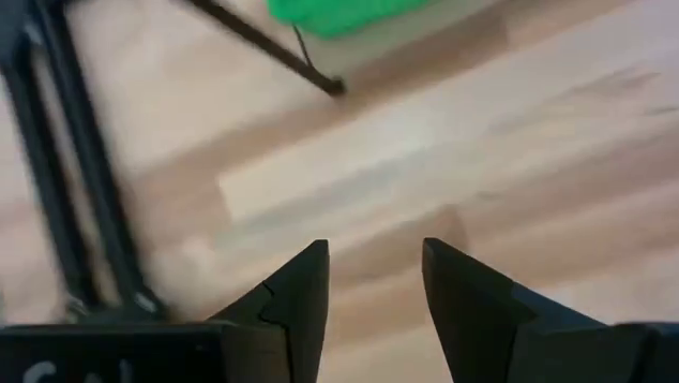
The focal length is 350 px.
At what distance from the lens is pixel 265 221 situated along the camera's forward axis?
0.31 m

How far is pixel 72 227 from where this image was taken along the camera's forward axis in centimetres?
33.8

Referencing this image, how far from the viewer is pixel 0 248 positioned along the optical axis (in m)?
0.37

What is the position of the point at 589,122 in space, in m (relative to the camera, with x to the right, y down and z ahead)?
(0.185, -0.051, 0.253)

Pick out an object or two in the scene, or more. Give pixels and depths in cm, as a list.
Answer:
- shelf leg (265, 46): 18.9 cm

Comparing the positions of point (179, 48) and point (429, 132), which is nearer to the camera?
point (429, 132)

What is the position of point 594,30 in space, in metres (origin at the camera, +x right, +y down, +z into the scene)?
(0.189, -0.119, 0.254)

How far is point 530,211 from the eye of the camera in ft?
0.85

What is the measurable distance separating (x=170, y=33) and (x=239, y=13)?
0.238ft

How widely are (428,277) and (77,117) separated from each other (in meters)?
0.38

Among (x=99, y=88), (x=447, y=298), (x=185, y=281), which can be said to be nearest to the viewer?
(x=447, y=298)

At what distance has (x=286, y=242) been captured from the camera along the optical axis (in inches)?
11.85

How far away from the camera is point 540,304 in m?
0.06

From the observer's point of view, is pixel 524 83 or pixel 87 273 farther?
pixel 87 273

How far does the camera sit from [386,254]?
0.925ft

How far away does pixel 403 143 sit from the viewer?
0.924 feet

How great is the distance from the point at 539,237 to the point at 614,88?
121mm

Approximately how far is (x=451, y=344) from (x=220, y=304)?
0.27 metres
